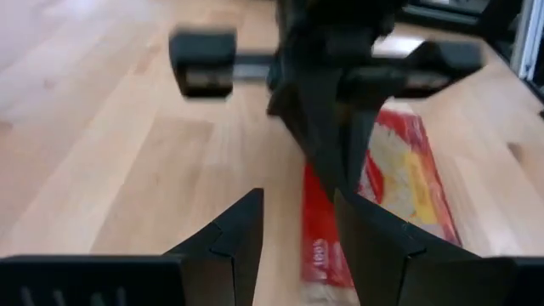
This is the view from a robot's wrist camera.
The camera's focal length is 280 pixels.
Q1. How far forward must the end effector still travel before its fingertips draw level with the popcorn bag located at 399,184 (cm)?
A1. approximately 8.9 centimetres

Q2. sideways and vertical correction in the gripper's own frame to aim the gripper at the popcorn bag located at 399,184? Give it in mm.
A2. 83 millimetres right, 34 millimetres down

